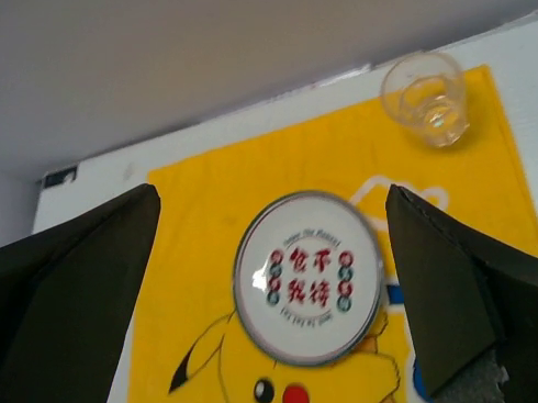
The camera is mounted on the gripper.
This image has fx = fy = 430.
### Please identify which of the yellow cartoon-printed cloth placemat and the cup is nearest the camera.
the cup

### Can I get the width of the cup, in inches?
3.3 inches

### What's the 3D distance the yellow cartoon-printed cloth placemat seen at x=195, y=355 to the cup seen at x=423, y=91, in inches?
17.4 inches

